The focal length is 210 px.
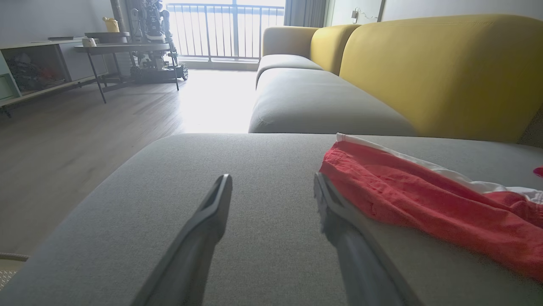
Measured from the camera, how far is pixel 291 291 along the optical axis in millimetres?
202

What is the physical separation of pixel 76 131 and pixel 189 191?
1.442 metres

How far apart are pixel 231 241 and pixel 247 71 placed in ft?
10.090

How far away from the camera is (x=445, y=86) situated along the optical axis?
1.947ft

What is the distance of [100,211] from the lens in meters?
0.297

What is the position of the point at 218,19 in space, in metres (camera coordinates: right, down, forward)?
(-0.738, -1.843, 2.979)

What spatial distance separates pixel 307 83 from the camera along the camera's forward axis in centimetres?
104.1

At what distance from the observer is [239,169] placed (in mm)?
364

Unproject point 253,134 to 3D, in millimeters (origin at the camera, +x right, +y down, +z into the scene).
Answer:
(-39, -29, 500)

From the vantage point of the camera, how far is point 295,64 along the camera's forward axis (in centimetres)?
163.4

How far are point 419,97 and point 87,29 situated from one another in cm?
300.2

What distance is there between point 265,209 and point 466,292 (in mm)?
237

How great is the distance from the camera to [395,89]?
820 mm

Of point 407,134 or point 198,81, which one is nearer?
point 407,134

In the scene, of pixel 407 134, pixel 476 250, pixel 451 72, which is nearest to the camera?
pixel 476 250

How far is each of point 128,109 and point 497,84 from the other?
2033mm

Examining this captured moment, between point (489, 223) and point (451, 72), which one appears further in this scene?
point (451, 72)

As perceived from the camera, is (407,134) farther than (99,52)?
No

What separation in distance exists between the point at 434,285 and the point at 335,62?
1.572 metres

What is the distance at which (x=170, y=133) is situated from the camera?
4.161 feet

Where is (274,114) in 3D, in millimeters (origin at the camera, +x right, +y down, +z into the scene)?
(15, -104, 692)

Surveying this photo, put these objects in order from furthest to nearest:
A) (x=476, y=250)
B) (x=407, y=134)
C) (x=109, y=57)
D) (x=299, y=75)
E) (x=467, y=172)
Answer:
(x=109, y=57)
(x=299, y=75)
(x=407, y=134)
(x=467, y=172)
(x=476, y=250)

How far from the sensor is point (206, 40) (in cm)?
309.8
